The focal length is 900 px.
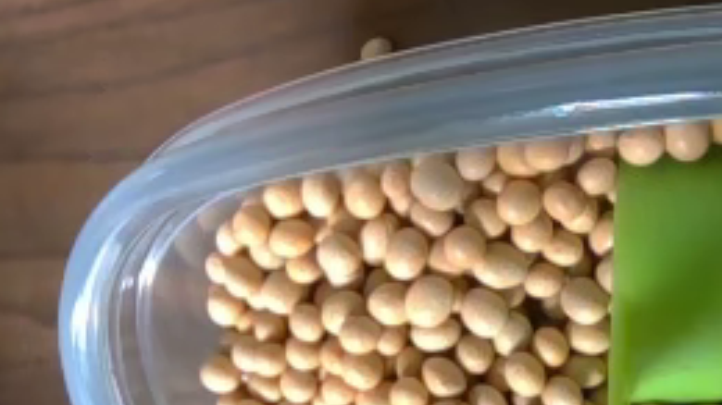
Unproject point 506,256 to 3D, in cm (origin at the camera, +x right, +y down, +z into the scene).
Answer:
(2.2, 0.8, 13.6)

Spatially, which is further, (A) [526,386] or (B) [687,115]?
(A) [526,386]

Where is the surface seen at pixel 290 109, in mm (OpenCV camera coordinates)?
(-8, -12, 123)

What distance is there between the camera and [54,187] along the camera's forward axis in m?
0.239

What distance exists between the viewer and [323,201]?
0.144 m

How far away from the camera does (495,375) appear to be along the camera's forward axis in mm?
141

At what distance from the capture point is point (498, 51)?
0.364 feet

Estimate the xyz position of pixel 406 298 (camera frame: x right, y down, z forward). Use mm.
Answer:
(7, 15, 141)

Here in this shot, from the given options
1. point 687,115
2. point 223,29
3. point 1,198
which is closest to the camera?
point 687,115

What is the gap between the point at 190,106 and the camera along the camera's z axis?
0.215m

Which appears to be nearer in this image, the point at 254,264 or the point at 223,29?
the point at 254,264

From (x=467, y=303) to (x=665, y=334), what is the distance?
0.100ft

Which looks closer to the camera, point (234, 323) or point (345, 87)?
point (345, 87)

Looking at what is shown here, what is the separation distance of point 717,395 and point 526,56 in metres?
0.061

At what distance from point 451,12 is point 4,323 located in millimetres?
153

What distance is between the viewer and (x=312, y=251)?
147mm

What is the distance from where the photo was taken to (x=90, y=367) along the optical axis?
14.6 centimetres

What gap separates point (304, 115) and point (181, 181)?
2.0cm

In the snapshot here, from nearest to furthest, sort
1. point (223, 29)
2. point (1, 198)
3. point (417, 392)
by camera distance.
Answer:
1. point (417, 392)
2. point (223, 29)
3. point (1, 198)

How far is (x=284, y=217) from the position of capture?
14.7cm

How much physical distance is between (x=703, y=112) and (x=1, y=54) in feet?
0.595

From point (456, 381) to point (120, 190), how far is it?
5.6 centimetres

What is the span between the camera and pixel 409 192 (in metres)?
0.139
